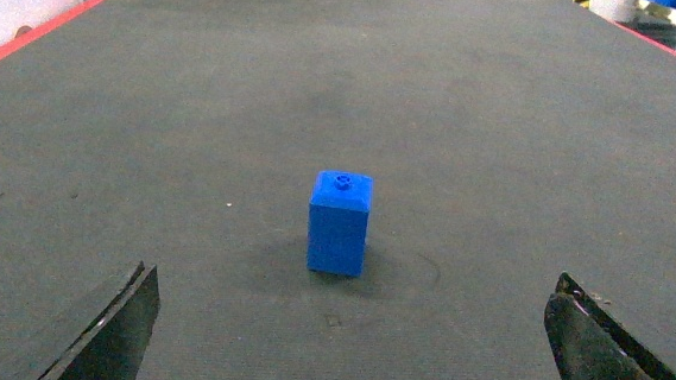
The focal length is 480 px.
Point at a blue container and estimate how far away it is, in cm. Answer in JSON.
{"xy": [342, 195], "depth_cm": 36.1}
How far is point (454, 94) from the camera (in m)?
0.735
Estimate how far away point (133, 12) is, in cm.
105.9
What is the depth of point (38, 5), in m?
0.947
